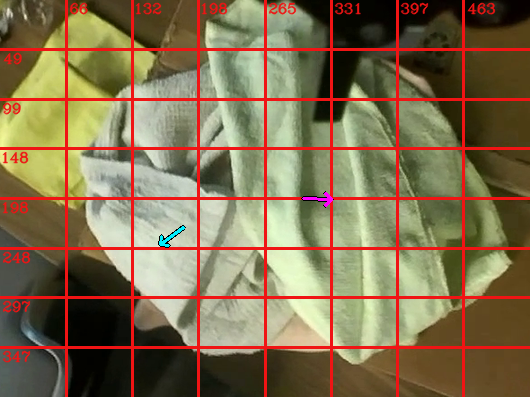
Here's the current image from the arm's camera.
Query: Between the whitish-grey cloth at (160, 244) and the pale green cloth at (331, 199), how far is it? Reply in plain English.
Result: Best guess: 13.1 centimetres.
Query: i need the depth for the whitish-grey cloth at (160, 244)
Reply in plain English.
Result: Close to 49.0 centimetres.
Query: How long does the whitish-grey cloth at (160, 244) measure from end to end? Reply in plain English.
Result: That's around 23.5 centimetres.
